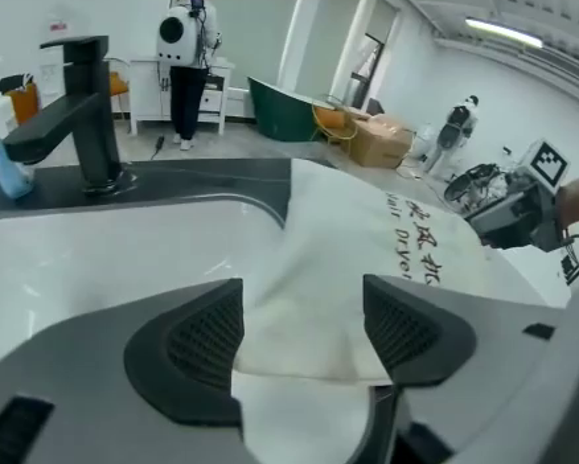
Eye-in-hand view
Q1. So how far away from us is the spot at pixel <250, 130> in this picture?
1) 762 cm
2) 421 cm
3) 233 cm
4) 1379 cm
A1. 3) 233 cm

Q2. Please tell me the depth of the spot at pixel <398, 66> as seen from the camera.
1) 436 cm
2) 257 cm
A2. 2) 257 cm

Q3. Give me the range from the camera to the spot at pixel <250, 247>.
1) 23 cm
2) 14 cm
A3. 1) 23 cm

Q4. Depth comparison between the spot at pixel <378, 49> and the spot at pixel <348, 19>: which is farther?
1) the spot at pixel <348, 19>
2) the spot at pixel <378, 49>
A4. 2) the spot at pixel <378, 49>

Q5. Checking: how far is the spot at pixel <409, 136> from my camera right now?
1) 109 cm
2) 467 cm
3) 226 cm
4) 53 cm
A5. 3) 226 cm

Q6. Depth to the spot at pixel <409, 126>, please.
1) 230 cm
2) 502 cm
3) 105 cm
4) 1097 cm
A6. 1) 230 cm

